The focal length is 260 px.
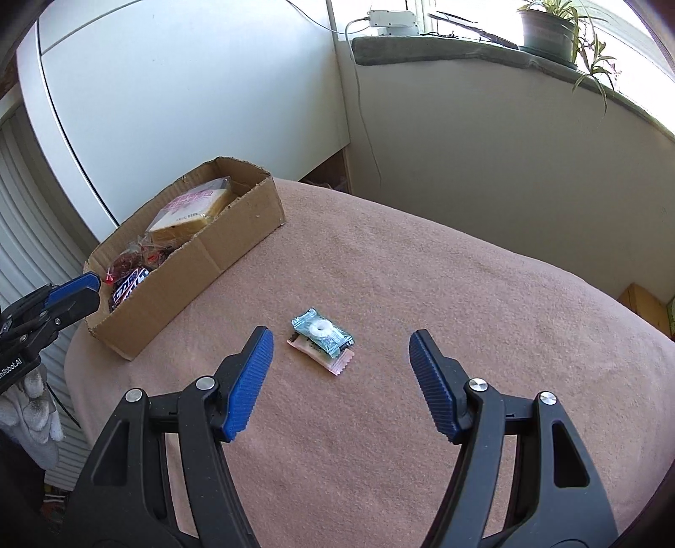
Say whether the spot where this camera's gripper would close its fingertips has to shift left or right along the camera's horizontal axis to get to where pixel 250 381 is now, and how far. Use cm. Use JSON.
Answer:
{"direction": "left", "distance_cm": 3.4}

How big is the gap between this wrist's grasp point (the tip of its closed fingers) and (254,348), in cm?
4.7

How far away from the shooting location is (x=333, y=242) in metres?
0.262

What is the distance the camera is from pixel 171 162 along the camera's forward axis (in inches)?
13.34

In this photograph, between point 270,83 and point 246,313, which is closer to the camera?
point 246,313

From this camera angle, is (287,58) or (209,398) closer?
(209,398)

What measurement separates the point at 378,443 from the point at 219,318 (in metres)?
0.174

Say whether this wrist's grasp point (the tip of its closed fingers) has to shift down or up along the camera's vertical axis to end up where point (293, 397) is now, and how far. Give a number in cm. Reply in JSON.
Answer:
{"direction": "down", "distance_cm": 5.8}

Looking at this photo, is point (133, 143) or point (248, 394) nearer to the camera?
point (248, 394)

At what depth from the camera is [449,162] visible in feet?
1.820

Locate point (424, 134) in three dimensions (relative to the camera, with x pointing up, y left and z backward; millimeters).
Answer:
(318, -206, -546)

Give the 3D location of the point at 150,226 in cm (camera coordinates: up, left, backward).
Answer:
(4.6, 21.9, -24.3)

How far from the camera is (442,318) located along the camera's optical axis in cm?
19.1

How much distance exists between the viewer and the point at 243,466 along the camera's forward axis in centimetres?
13.4

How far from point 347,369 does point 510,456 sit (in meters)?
0.140

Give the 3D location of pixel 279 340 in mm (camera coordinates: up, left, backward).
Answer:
(-60, 48, -201)

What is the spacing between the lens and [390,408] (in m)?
0.155

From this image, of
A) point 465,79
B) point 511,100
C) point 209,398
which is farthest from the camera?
point 465,79

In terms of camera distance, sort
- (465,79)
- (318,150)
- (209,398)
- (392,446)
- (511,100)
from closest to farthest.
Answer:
(209,398) < (392,446) < (511,100) < (465,79) < (318,150)

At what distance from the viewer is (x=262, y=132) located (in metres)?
0.468

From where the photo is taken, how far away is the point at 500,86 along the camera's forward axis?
0.358 m

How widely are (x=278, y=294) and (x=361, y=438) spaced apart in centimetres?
14.3

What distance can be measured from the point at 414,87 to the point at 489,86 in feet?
0.576

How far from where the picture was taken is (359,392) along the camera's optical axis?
0.166 metres

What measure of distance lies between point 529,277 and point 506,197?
42.6cm

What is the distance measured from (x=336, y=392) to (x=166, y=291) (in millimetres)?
179

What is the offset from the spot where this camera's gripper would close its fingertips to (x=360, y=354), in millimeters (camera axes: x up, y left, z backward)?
(-29, -15, -55)
